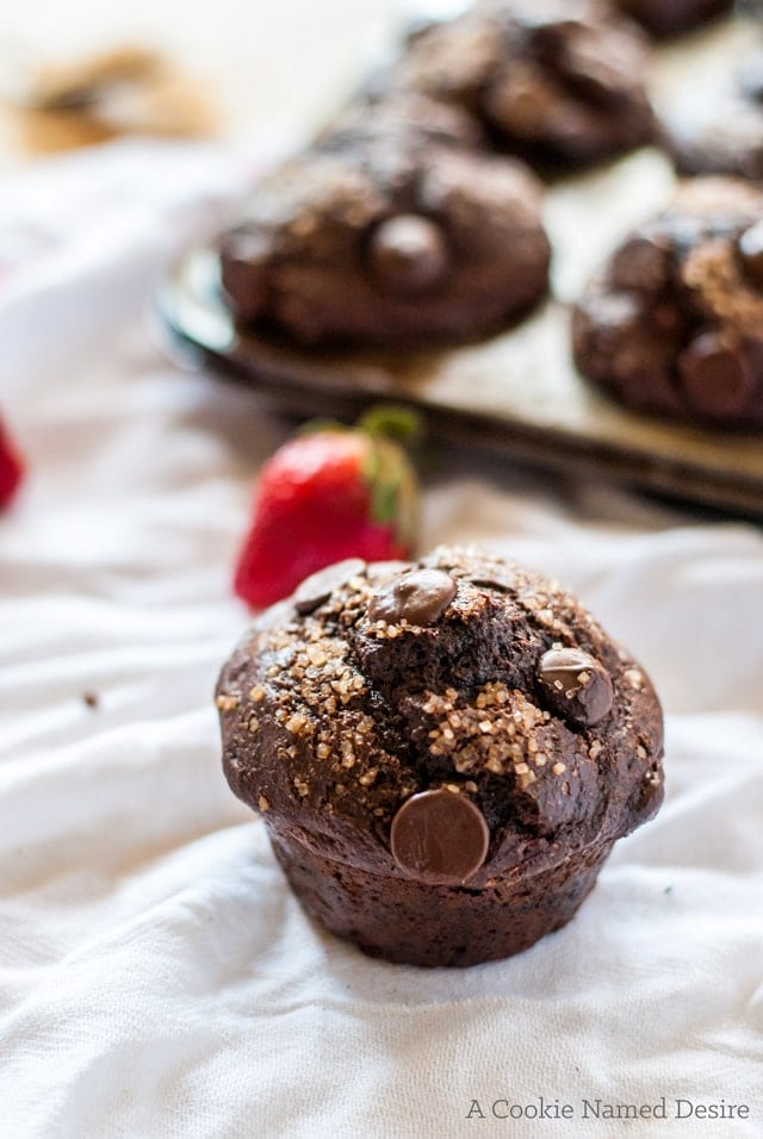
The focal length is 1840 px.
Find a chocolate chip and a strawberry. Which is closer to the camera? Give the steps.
Chocolate chip: at (439, 838), depth ≈ 27.3 cm
Strawberry: at (329, 503), depth ≈ 37.7 cm
Compare the depths: 27.3 < 37.7
Answer: chocolate chip
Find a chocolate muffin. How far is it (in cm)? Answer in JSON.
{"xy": [439, 752], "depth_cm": 27.8}
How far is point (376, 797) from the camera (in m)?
0.28
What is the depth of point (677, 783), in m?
0.34
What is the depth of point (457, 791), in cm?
27.6
